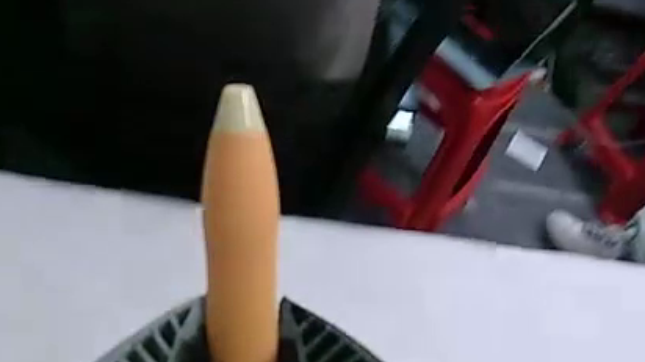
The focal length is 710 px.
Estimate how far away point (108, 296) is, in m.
0.44
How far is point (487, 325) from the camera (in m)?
0.51
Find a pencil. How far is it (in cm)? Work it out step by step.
Position in the image: (241, 187)
Opposite edges: (205, 322), (277, 322)
Apparent size = 277 - 205 = 72 px
Physical size: about 1.2 cm
Depth = focal length * physical size / apparent size = 710 * 1.2 / 72 = 11.8 cm
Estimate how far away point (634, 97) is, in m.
1.89
